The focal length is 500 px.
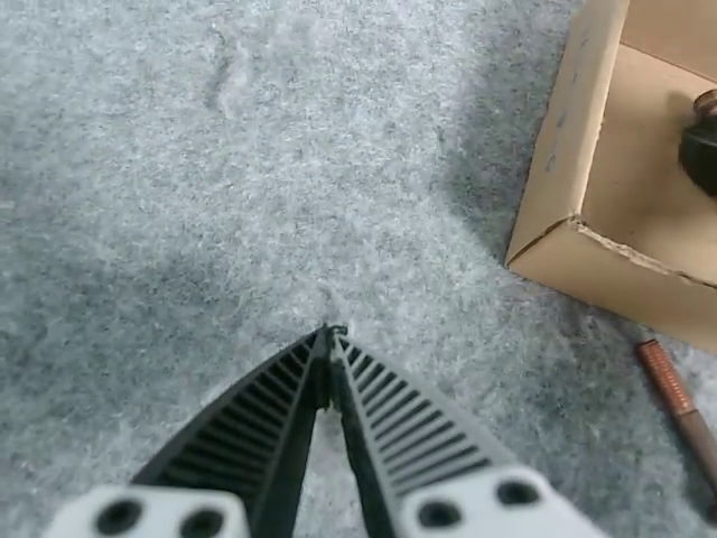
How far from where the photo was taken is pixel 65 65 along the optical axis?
0.675 feet

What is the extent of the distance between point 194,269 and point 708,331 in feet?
0.629

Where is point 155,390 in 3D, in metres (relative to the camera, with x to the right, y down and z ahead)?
(-0.067, 0.040, 0.168)

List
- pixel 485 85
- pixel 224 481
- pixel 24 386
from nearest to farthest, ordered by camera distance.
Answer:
pixel 224 481 → pixel 24 386 → pixel 485 85

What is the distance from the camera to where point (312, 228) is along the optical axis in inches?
7.74

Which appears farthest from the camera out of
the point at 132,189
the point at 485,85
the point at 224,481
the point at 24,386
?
the point at 485,85

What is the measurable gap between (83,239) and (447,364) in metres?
0.139

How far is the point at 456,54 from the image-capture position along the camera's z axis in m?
0.239

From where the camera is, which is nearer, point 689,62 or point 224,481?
point 224,481

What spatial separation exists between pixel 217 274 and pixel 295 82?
9.3cm

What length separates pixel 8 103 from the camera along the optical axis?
0.644 feet

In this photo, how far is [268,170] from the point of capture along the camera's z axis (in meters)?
0.202

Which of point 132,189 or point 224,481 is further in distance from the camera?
point 132,189

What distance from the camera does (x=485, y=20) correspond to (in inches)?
9.84

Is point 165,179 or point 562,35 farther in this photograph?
point 562,35

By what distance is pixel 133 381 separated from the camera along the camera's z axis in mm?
168

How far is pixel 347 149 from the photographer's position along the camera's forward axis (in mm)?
212

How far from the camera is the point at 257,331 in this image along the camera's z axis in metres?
0.180

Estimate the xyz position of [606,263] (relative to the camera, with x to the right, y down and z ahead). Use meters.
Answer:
(0.085, -0.002, 0.172)

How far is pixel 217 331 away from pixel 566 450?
0.132 m

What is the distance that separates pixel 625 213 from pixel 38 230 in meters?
0.235

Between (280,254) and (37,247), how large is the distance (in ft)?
0.278

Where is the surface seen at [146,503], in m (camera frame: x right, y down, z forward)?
(-0.030, 0.033, 0.072)
